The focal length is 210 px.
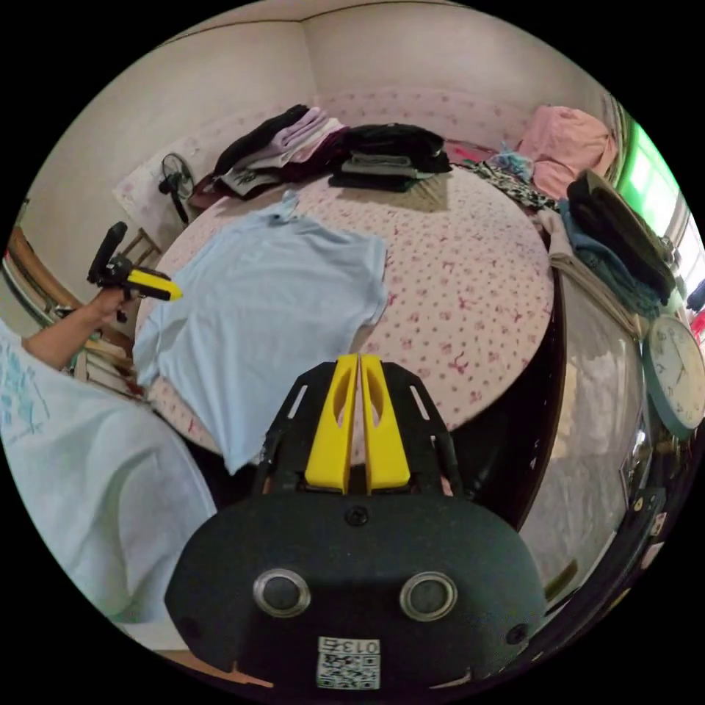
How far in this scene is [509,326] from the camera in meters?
0.284

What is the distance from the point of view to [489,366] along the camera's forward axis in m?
0.263

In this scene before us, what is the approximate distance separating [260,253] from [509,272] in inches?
21.93

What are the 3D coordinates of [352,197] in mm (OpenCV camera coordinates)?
(-5, -479, 500)

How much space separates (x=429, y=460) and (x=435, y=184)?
80.5 centimetres

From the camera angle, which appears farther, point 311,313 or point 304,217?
point 304,217

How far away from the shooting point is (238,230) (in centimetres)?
50.8

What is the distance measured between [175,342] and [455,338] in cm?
55.3

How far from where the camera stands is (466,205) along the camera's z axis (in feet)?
1.464

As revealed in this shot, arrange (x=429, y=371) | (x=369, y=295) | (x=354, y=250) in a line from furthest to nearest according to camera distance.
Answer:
(x=354, y=250)
(x=369, y=295)
(x=429, y=371)

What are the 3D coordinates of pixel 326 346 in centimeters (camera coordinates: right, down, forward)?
(-4.2, -1.9, 30.1)

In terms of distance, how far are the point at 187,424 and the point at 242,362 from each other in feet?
0.512

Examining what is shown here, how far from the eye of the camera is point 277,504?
0.046 m

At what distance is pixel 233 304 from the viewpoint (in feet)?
1.202

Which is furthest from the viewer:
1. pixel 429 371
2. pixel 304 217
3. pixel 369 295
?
pixel 304 217

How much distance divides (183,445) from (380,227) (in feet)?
1.974

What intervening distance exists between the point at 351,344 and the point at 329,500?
259mm

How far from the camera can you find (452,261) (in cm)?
35.2

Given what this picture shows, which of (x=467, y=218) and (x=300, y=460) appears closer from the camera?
(x=300, y=460)

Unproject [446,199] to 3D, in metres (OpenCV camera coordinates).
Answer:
(0.270, -0.470, 0.463)

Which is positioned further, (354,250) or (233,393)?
(354,250)

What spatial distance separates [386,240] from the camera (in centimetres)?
39.3

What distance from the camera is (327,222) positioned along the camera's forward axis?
448 mm
